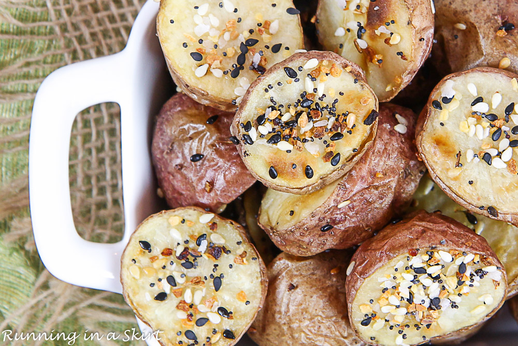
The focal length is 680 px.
[INFO] approx. length of the dish handle near (56, 167): 56 millimeters
[INFO] dist the roasted potato half near (350, 193) to the dish handle near (56, 167): 75 millimeters
[INFO] the roasted potato half near (350, 193) major axis length: 43 millimeters
